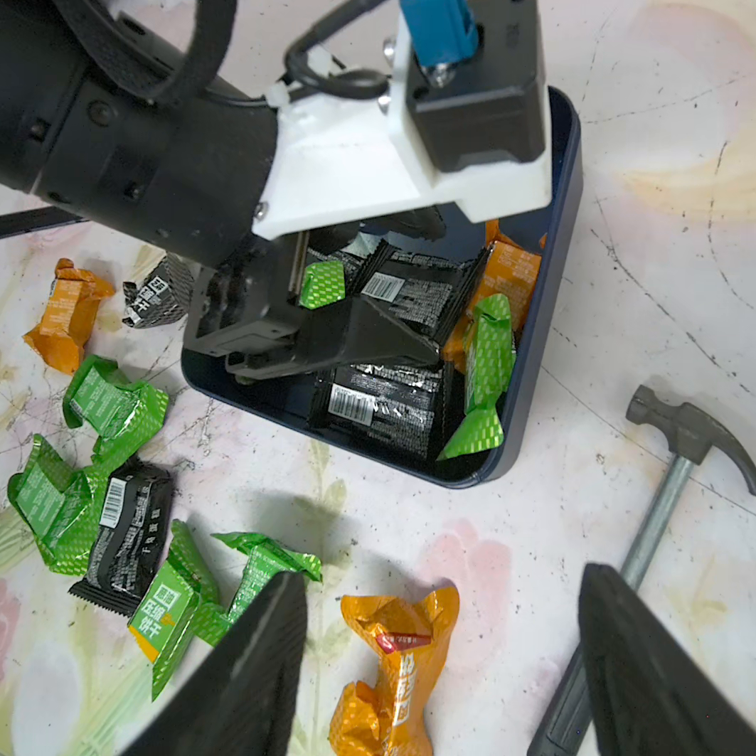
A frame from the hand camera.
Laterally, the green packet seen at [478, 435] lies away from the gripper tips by 16 mm to the right.
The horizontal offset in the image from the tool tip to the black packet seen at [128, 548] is 192 mm to the left.
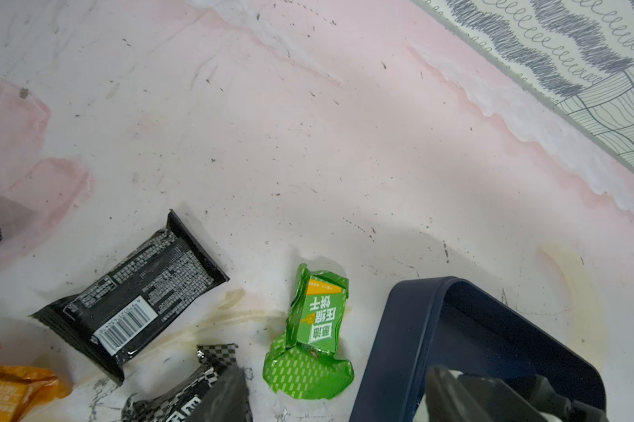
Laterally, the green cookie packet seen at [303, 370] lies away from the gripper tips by 19 mm to the left.
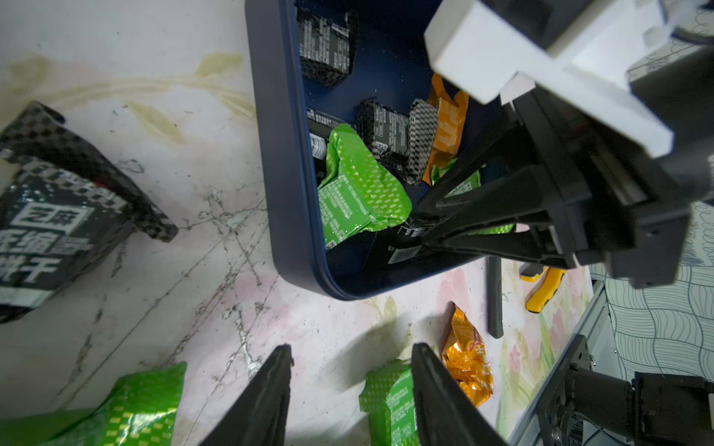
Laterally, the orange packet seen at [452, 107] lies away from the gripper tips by 92 mm to the right.
